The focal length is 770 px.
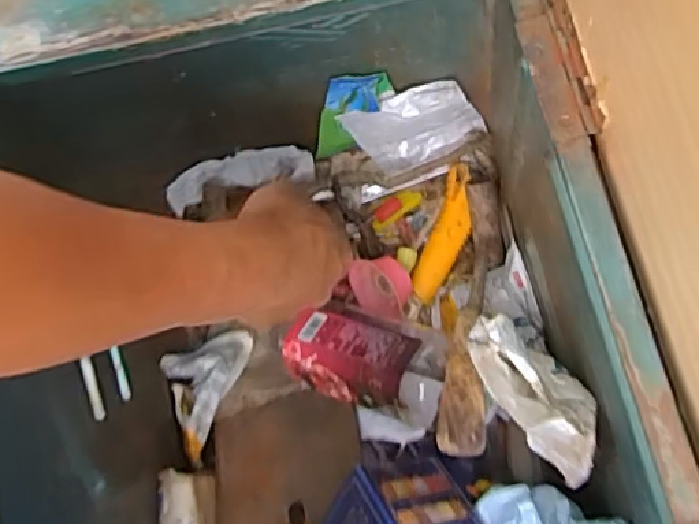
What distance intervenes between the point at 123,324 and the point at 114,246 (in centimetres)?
3.3

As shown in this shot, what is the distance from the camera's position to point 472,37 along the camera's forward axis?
1.811 feet

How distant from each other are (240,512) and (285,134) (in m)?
0.301

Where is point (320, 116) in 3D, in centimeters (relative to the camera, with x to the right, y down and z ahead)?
(-2.3, -12.2, 64.3)

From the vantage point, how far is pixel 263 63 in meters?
0.553

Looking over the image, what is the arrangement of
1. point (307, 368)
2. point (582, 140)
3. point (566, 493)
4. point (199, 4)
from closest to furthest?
point (582, 140)
point (199, 4)
point (566, 493)
point (307, 368)

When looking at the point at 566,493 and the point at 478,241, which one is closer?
the point at 566,493

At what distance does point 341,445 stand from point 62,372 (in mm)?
230

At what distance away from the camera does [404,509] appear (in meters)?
0.483

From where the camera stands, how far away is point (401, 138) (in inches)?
26.85

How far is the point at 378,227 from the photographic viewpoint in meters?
0.709

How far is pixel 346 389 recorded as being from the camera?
606mm

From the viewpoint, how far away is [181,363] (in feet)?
2.100

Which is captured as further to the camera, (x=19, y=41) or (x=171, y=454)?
(x=171, y=454)

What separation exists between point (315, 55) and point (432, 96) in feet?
0.363

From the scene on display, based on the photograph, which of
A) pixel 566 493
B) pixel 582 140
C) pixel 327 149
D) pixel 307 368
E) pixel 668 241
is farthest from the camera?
pixel 327 149

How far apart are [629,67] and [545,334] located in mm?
342

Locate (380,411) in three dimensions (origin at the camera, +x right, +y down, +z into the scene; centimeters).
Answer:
(2.6, 11.2, 60.1)

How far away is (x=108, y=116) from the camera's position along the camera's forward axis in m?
0.565

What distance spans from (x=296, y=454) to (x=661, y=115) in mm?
450

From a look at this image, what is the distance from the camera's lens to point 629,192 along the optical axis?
326 millimetres

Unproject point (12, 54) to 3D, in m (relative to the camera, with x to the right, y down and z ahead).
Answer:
(-0.170, -0.108, 0.411)

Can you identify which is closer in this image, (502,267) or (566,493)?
(566,493)
